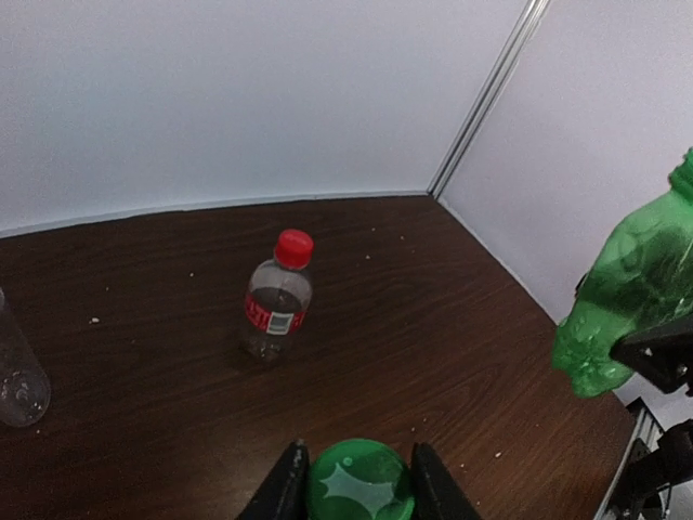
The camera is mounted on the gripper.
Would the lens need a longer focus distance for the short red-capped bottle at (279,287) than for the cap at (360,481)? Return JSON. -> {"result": "yes"}
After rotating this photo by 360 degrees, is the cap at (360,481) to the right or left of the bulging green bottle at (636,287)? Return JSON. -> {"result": "left"}
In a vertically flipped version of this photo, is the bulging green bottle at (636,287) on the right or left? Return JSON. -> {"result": "right"}
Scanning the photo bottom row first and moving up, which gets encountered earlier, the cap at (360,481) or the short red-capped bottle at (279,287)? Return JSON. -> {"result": "the cap"}
